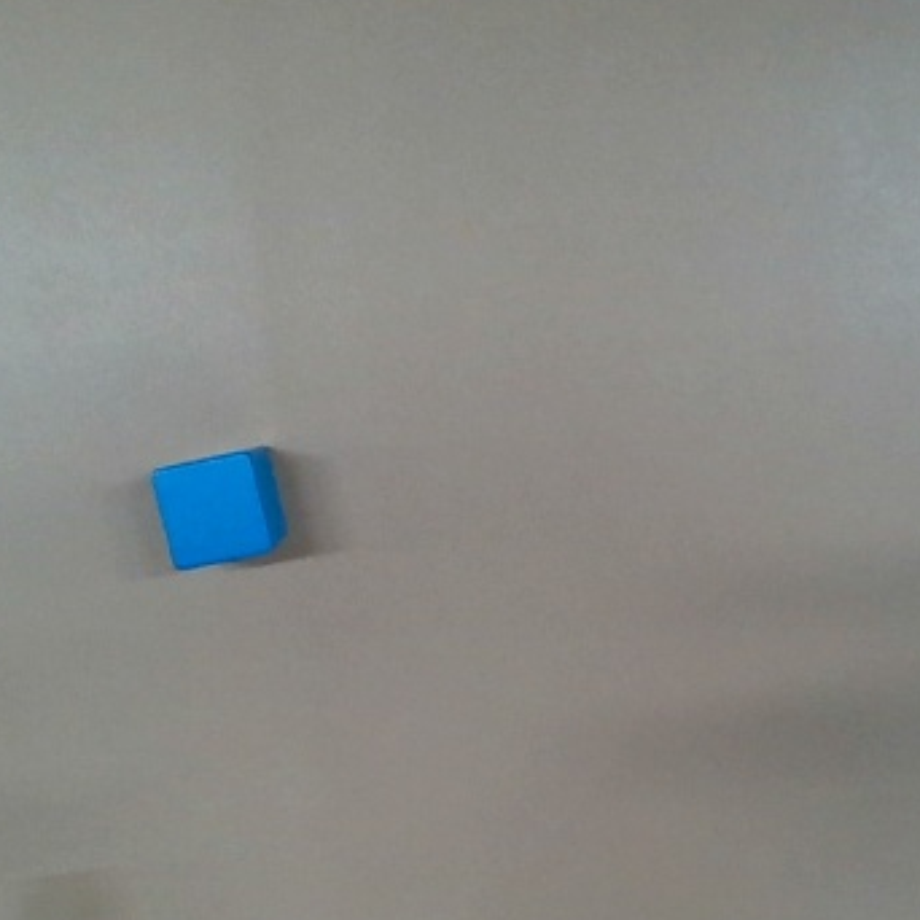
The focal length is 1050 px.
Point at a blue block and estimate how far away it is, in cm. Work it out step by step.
Pixel: (221, 509)
Edge pixels: (163, 521), (279, 497)
Size in the image = √((279 − 163)² + (521 − 497)²) = 118 px
Actual size ≈ 5.6 cm
Depth = focal length × actual size ÷ size in the image = 1050 × 5.6 ÷ 118 = 49.8 cm
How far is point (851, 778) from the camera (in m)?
0.58
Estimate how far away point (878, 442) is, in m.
0.54
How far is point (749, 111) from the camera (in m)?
0.51
